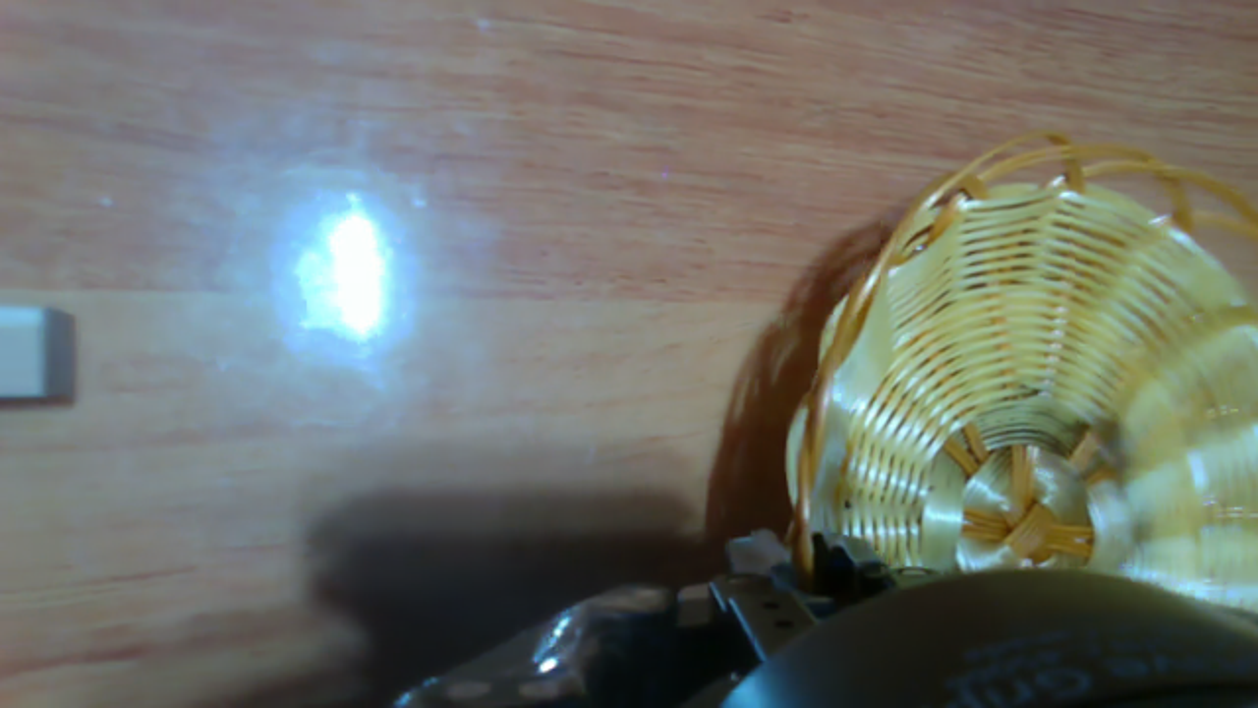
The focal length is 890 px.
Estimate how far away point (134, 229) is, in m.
0.204
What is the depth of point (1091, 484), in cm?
24.8
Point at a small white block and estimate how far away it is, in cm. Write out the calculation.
Position in the image: (36, 327)
Edge pixels: (37, 307), (37, 398)
Size in pixels = 398 − 307 = 91 px
Real size ≈ 1.9 cm
Depth = focal length × real size / size in pixels = 890 × 1.9 / 91 = 18.6 cm
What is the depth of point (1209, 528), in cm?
24.5
